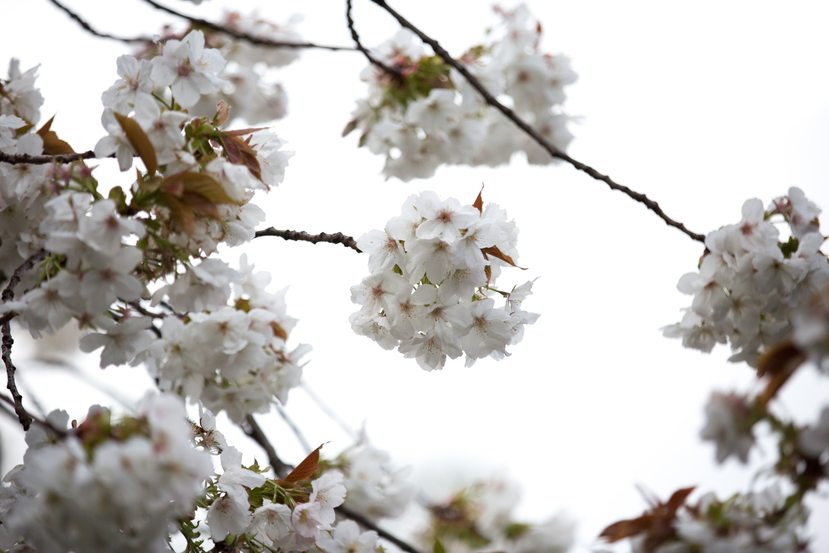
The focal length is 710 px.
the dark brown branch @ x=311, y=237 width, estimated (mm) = 6
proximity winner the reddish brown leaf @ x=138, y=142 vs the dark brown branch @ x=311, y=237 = reddish brown leaf
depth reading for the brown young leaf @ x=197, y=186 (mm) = 441
